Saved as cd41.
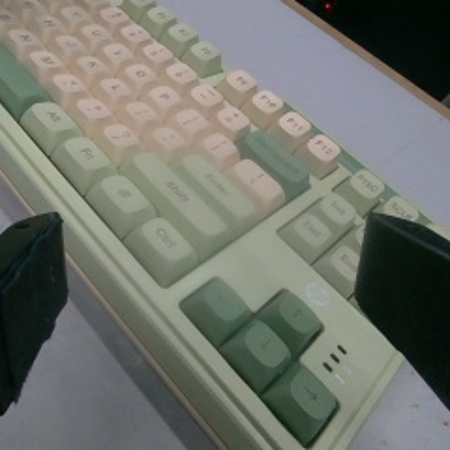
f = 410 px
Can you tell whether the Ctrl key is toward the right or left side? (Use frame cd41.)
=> left
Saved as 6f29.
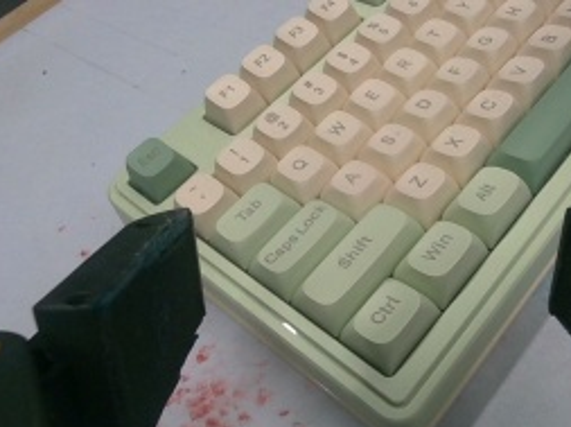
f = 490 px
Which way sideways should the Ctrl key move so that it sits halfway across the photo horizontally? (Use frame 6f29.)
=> left
